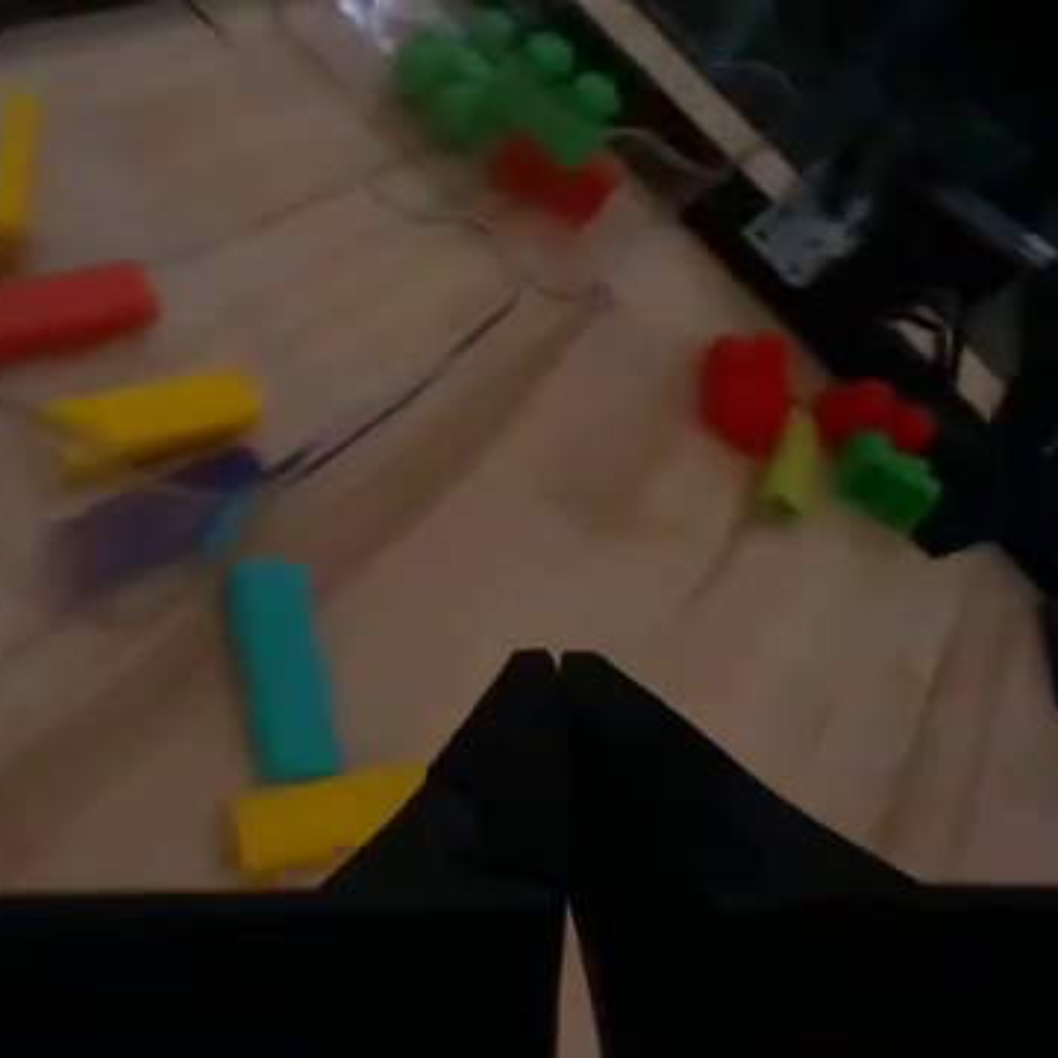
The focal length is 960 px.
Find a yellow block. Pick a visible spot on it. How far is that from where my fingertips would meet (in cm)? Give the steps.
Where the fingertips would meet: at (568, 704), depth: about 11.0 cm
Yellow block: at (136, 424), depth: about 32.3 cm
Ahead = object depth - fingertip depth = 32.3 - 11.0 = 21.3 cm
Right of the fingertips: about -12.7 cm
Down from the fingertips: about -5.8 cm
Straight-line distance = sqrt(ahead^2 + right^2 + down^2) = sqrt(21.3^2 + (-12.7)^2 + (-5.8)^2) = 25.5 cm
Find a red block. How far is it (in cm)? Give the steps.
Location: (33, 318)
Opposite edges: (36, 278), (49, 353)
Span in the image = sqrt((49 - 36)^2 + (353 - 278)^2) = 76 px
Physical span: about 2.7 cm
Distance from the camera = focal length * physical span / span in the image = 960 * 2.7 / 76 = 34.1 cm
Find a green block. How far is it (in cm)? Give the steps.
Location: (880, 480)
Opposite edges: (864, 512), (905, 454)
Span in the image = sqrt((905 - 864)^2 + (512 - 454)^2) = 71 px
Physical span: about 3.9 cm
Distance from the camera = focal length * physical span / span in the image = 960 * 3.9 / 71 = 52.7 cm
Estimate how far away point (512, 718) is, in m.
0.087
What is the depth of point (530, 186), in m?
0.523
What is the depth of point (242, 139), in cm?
44.2
